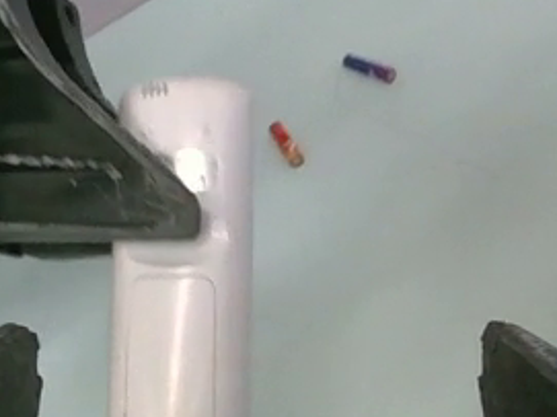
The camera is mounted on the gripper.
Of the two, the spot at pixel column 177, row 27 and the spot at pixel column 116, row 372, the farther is the spot at pixel column 177, row 27.
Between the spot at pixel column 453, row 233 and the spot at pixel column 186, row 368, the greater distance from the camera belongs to the spot at pixel column 453, row 233.
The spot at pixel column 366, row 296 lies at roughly 51.0 cm from the camera.
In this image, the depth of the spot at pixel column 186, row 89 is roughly 28.9 cm.
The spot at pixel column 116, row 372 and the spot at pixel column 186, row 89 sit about 9.4 cm from each other.
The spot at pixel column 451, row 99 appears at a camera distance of 61.9 cm.
